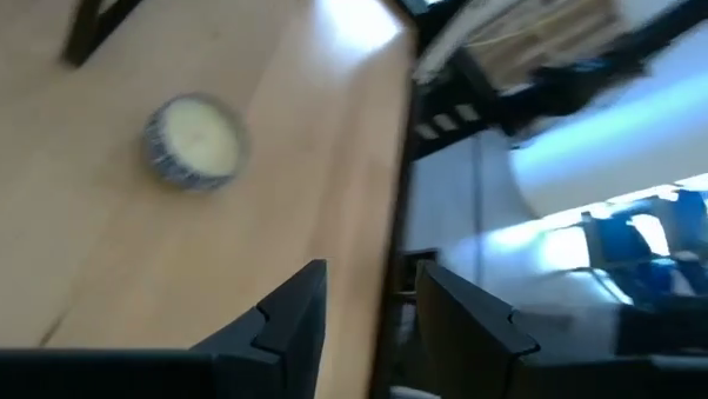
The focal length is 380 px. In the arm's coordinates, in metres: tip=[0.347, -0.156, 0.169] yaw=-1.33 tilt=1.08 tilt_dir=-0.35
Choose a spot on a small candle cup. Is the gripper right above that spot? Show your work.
Small candle cup: at (194, 143)
Spot straight below the gripper: (143, 339)
Offset right in the image ≈ -0.007 m, ignoring height (the point only appears right of the landing spot because of the viewpoint)
Offset up in the image ≈ 0.114 m
Image right, in the arm's axes = (cos(yaw), sin(yaw)) = (cos(-1.33), sin(-1.33)) = (0.238, -0.971)
Image up, in the arm's axes = (-sin(yaw), cos(yaw)) = (0.971, 0.238)
Move = offset right × image right + offset up × image up = -0.007 × (0.238, -0.971) + 0.114 × (0.971, 0.238) = (0.109, 0.034) m
New position = tip + move = (0.347, -0.156) + (0.109, 0.034) = (0.456, -0.122) m
Length of the move = √(0.109² + 0.034²) = 0.114 m
Lined up (within 0.02 m)? 0.114 ≥ 0.02, so no
